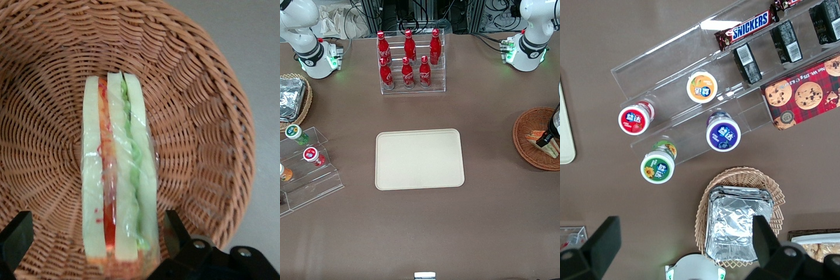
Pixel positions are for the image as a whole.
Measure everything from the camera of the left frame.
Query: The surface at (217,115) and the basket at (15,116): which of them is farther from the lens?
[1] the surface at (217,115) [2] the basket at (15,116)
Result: 2
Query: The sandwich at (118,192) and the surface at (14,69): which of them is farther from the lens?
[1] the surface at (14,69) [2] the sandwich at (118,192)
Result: 1
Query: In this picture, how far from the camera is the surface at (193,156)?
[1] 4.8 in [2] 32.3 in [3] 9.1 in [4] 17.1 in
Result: 3
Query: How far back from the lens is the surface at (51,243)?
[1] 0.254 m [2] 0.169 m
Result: 1
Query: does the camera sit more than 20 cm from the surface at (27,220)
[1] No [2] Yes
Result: 1
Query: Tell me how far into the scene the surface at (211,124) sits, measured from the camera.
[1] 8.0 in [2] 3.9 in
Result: 1
